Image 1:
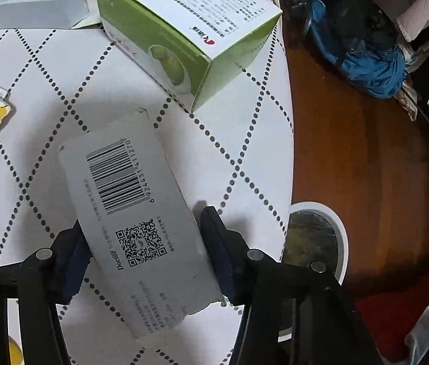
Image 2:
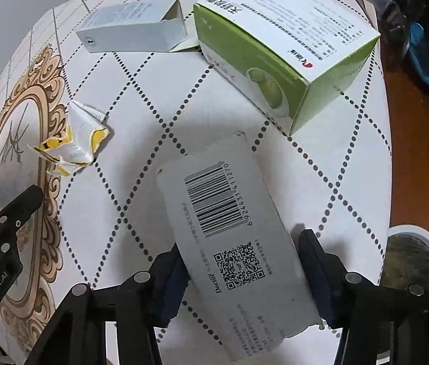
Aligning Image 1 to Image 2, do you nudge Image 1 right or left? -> Right
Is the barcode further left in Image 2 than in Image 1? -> No
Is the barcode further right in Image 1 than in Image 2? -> No
